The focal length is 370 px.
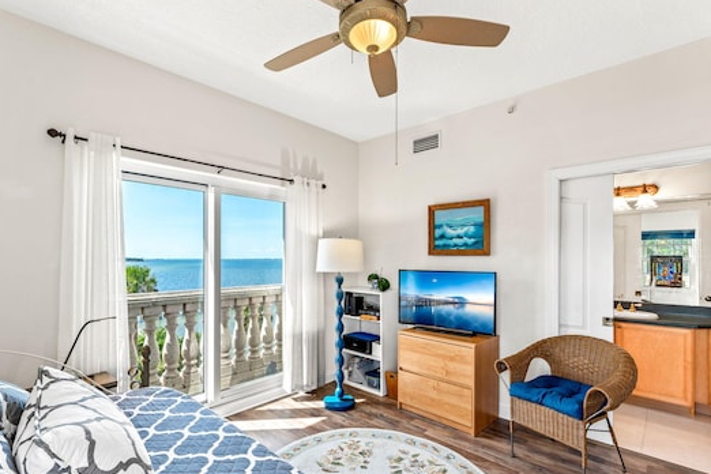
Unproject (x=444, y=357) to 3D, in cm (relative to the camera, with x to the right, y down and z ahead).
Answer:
(72, 99, 301)

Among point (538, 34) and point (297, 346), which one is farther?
point (297, 346)

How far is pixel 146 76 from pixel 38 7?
2.18 ft

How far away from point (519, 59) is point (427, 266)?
6.20ft

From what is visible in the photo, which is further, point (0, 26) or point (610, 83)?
point (610, 83)

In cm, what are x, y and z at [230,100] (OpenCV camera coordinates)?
(-106, -115, 317)

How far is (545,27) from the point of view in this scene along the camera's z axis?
231 centimetres

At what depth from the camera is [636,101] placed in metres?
2.70

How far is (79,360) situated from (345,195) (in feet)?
9.38

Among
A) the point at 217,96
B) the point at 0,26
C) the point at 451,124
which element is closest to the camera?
the point at 0,26

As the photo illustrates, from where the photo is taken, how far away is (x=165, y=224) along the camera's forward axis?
288cm

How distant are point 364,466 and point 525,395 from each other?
1184mm

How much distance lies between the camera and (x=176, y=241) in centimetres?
295

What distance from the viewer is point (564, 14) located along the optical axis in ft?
7.19

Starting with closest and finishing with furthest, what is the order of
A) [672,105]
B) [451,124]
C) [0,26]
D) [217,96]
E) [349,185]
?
[0,26]
[672,105]
[217,96]
[451,124]
[349,185]

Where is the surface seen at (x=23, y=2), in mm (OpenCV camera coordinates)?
(-1819, -1282, 2027)

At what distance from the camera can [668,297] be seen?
4183 millimetres

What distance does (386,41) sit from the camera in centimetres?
152

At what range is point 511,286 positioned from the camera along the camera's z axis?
10.4ft

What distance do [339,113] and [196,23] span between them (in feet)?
5.12

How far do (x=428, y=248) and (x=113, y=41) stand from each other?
2957mm

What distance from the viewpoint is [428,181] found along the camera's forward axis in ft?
12.3
